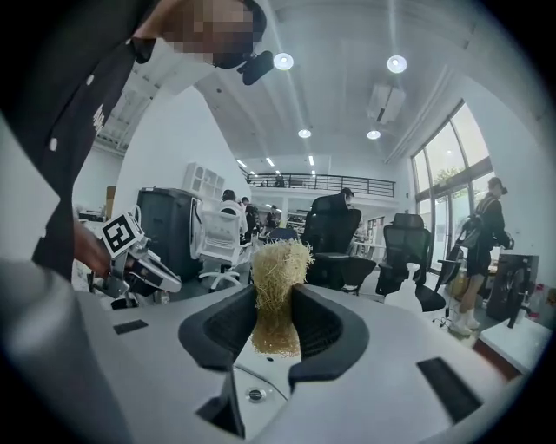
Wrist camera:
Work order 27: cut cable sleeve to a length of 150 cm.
Q1. How far is the scrubber at x=279, y=291 from me, looking through this camera?
A1. 0.3 feet

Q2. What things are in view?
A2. Office chairs, people, ceiling lights, large windows, a railing, a gripper

Q3. From this vantage point, how far off is the point at x=369, y=146?
A3. 15.1 feet

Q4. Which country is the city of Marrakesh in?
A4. Morocco

Q5. How far from the camera would you say the point at x=174, y=208 is?
A5. 3.7 feet

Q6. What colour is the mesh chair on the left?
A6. The mesh chair on the left is white.

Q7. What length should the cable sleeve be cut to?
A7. 150 cm

Q8. Please tell me the depth of the point at x=201, y=279 as seen from the camera.
A8. 4.6 feet

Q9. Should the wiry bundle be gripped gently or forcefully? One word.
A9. Gently

